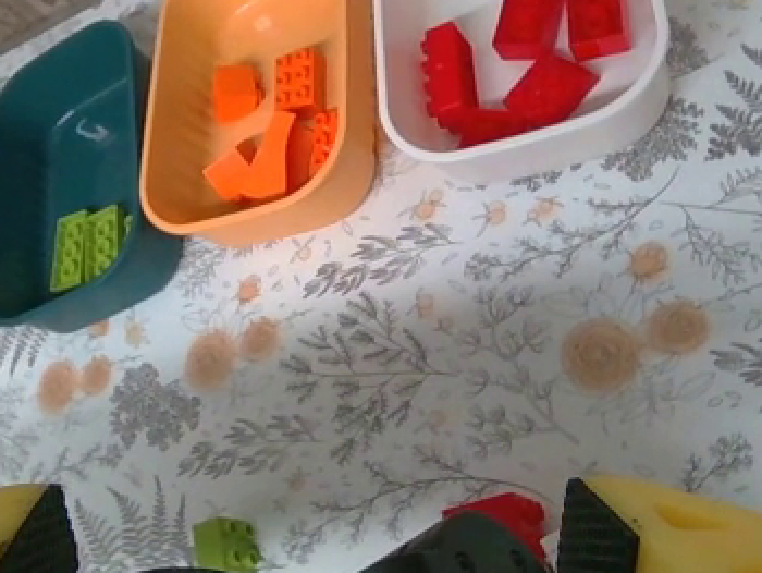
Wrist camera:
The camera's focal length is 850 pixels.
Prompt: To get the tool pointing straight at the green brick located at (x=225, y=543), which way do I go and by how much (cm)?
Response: Left by 4.6 centimetres; down by 31.4 centimetres

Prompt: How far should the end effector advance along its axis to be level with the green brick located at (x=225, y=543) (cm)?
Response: 28.6 centimetres

